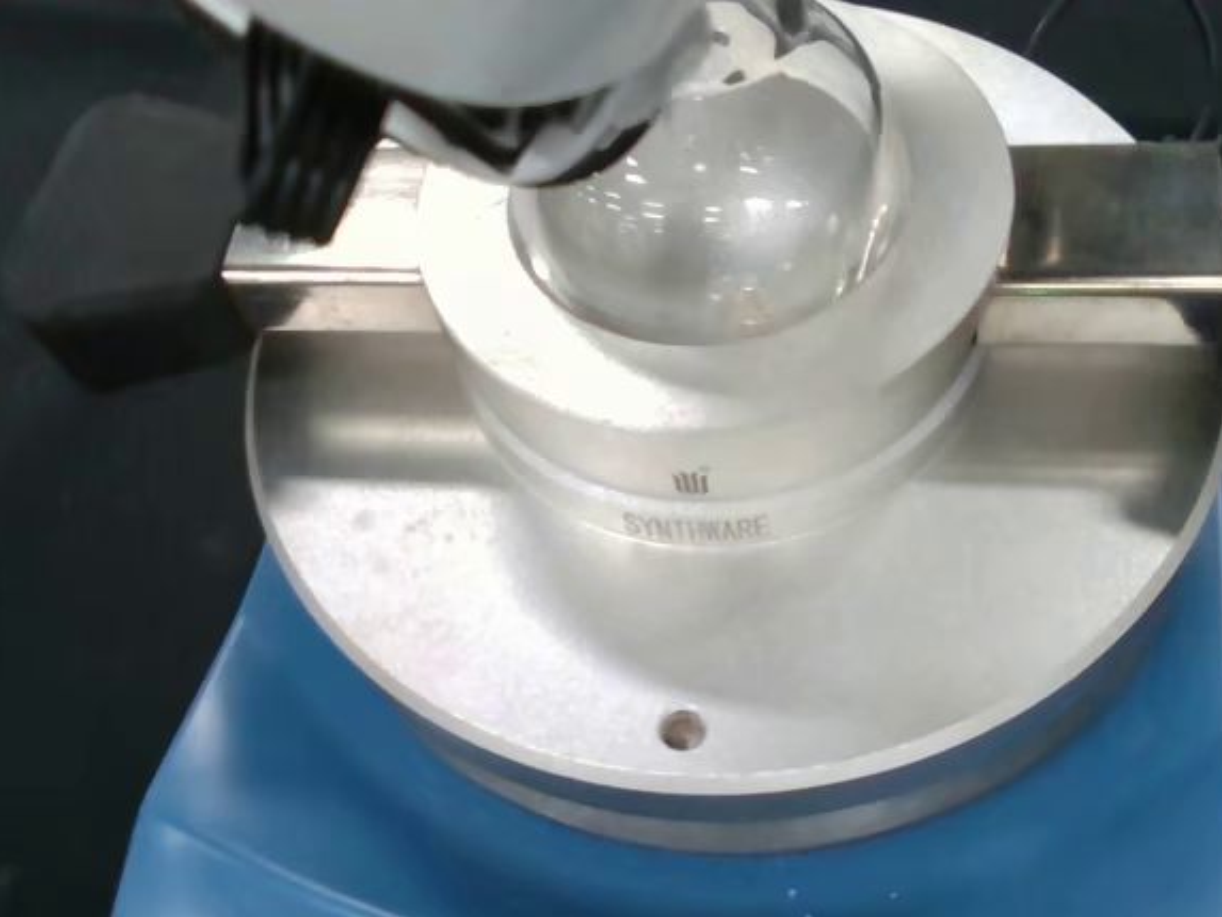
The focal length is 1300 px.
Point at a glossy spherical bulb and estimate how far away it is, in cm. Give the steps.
Position in the image: (749, 210)
Endpoints: (598, 323), (868, 62)
Span in the image = √((868 − 598)² + (323 − 62)²) = 376 px
True span ≈ 4.5 cm
Distance = focal length × true span / span in the image = 1300 × 4.5 / 376 = 15.6 cm
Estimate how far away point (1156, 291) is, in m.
0.165
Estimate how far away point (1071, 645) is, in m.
0.165
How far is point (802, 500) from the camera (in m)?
0.170
